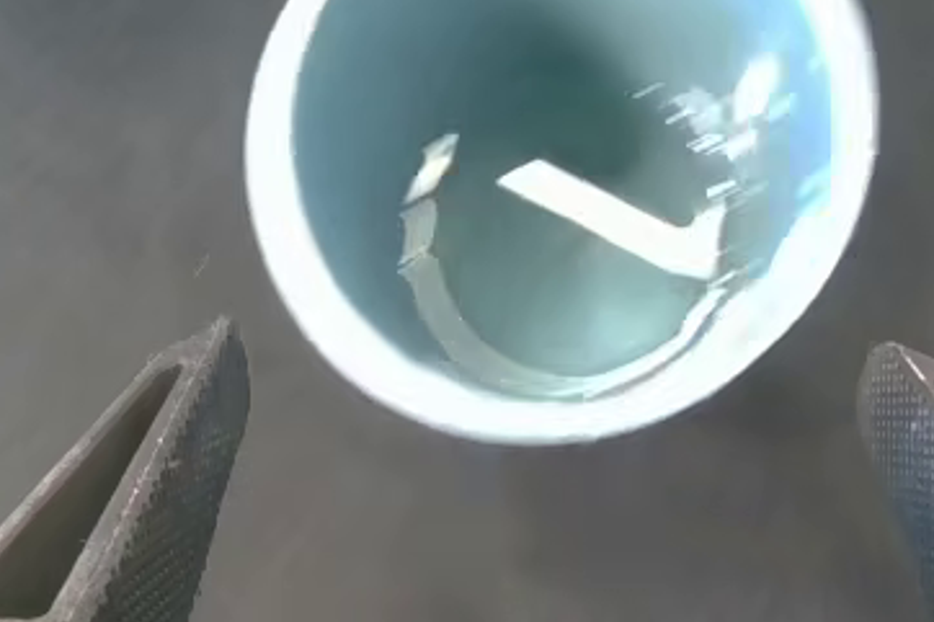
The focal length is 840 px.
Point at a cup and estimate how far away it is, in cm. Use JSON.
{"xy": [646, 238], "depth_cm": 19.0}
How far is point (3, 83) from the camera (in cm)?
21.4
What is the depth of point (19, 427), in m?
0.22
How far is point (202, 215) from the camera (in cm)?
21.0
